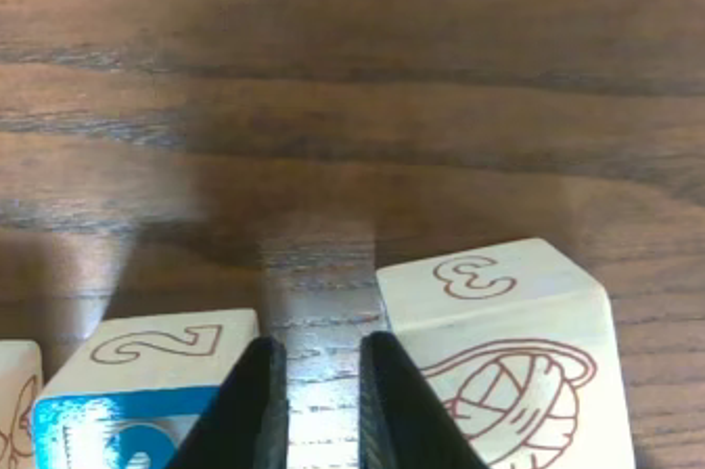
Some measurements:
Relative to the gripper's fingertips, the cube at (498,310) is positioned 0.026 m right, 0.011 m up and 0.003 m forward.
